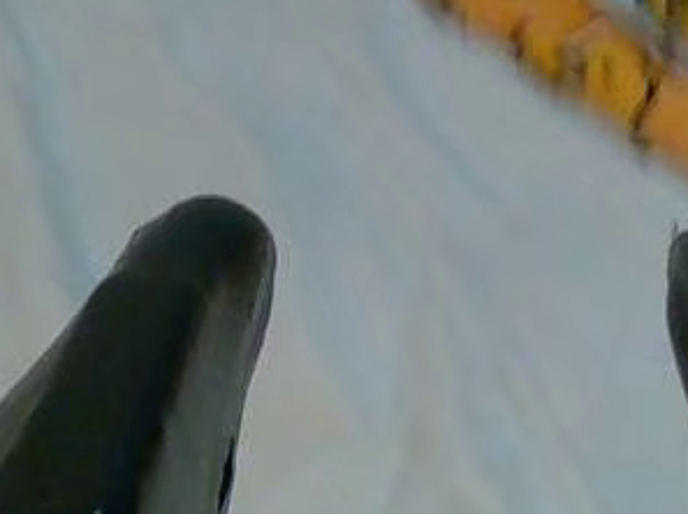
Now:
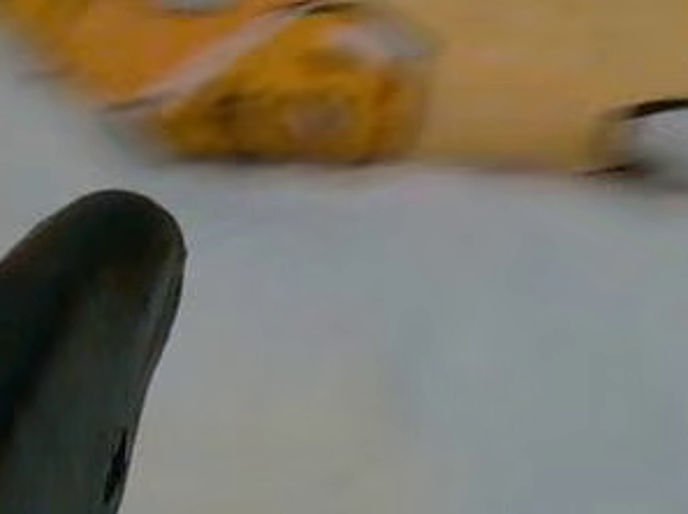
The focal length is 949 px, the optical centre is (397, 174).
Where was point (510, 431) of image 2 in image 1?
out of view
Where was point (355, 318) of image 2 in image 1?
out of view
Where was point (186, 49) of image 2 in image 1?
out of view
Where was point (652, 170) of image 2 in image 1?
out of view
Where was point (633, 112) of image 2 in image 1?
out of view
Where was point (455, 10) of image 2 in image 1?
out of view
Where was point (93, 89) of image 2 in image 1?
out of view
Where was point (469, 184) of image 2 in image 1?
out of view
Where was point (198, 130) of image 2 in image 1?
out of view
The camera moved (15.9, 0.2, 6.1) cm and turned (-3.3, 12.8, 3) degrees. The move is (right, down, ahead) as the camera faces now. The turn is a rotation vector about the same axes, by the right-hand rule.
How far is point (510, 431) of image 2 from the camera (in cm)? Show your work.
Match in image 1: out of view, so can't triangulate
Estimated depth ≈ 27.7 cm
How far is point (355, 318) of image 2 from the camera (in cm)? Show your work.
Match in image 1: out of view, so can't triangulate
Estimated depth ≈ 30.5 cm
